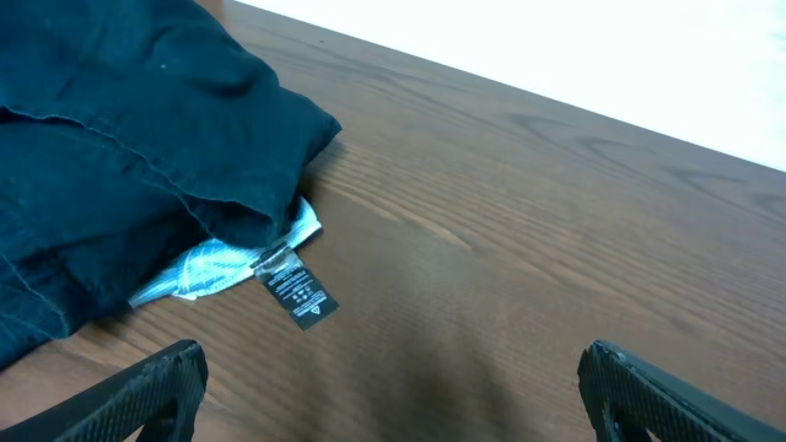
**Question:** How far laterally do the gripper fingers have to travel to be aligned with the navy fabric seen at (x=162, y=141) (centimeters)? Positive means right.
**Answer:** -13.1

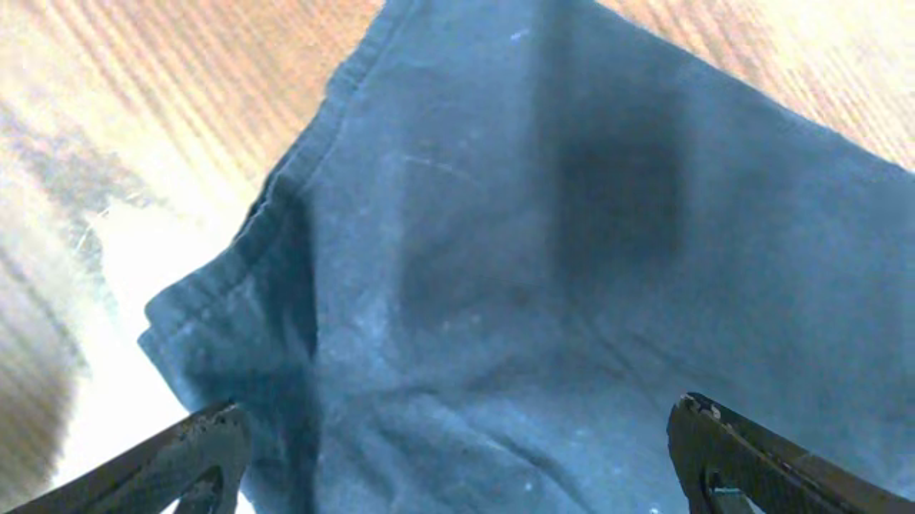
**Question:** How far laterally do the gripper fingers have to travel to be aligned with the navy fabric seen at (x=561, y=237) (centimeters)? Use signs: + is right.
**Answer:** 5.0

